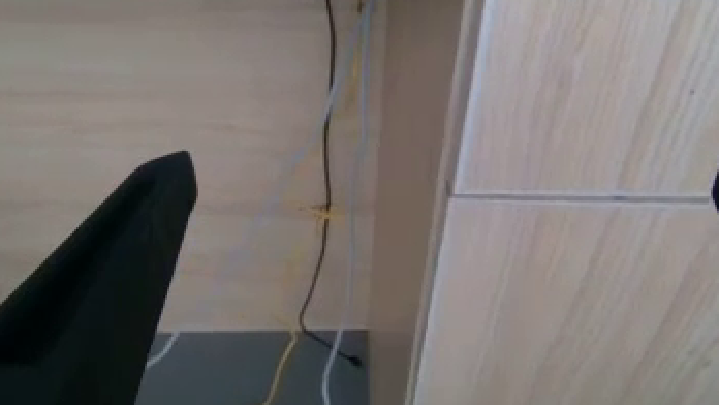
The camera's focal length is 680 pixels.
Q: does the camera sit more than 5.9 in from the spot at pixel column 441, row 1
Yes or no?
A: yes
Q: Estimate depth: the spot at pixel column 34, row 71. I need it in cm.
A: I'd say 90.7 cm.
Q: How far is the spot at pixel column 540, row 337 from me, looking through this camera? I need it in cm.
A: 47.3 cm.
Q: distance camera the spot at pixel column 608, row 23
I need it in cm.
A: I'd say 30.3 cm.
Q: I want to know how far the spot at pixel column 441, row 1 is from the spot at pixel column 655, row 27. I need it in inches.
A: Close to 4.6 in.
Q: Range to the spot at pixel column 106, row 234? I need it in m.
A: 0.107 m from the camera.
